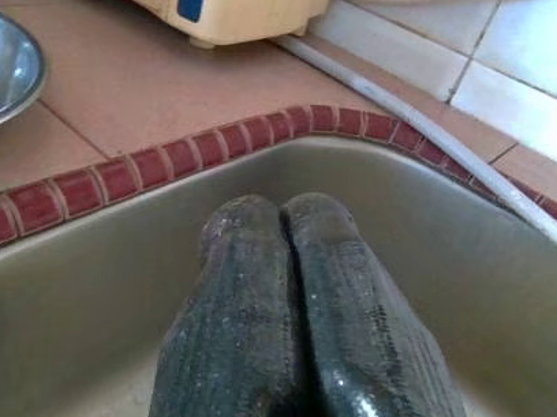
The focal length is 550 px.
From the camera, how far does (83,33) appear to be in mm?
329

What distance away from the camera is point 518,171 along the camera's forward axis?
347mm

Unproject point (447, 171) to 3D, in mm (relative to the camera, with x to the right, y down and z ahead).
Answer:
(99, -23, 331)

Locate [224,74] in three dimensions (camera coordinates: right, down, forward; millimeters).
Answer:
(-34, -85, 337)

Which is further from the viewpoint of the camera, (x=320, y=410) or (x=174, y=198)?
(x=174, y=198)

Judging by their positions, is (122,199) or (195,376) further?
(122,199)

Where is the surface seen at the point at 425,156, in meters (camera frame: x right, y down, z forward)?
(0.088, -0.032, 0.337)

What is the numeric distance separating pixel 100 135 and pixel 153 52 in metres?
0.108

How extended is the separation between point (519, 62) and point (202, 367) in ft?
1.225

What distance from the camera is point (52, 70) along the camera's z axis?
28.2 centimetres

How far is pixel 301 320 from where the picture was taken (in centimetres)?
6.7

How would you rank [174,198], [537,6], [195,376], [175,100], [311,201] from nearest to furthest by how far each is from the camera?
[195,376] → [311,201] → [174,198] → [175,100] → [537,6]

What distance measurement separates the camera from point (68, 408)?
0.277 meters

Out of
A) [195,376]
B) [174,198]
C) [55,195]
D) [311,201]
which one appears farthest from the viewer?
[174,198]

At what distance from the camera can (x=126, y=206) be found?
23.0cm

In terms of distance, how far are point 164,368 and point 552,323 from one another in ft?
0.999

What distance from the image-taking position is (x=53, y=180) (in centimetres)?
20.9

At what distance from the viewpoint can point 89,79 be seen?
28.5cm

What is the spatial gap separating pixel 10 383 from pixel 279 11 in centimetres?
26.1

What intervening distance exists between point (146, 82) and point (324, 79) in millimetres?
130

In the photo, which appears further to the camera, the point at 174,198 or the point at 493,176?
the point at 493,176

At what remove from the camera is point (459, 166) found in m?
0.331

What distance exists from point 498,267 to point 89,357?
231 mm
